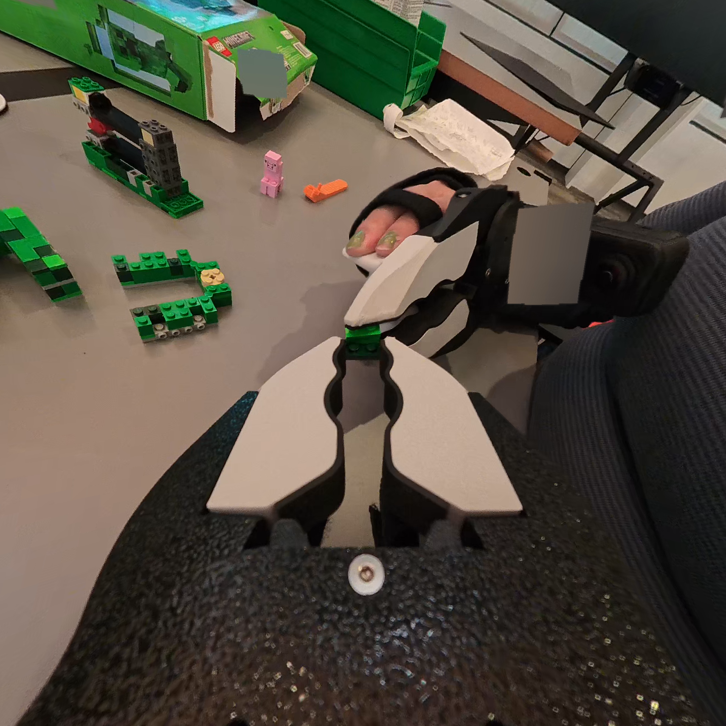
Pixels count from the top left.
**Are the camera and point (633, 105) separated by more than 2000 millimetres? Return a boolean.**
true

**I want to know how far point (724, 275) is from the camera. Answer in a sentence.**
It's roughly 155 millimetres from the lens.

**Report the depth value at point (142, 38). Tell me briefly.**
Roughly 314 millimetres from the viewpoint.

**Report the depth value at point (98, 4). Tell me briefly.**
Maybe 301 millimetres.

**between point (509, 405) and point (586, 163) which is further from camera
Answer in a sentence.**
Point (586, 163), it's more distant.

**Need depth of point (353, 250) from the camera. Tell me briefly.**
160 millimetres, roughly.

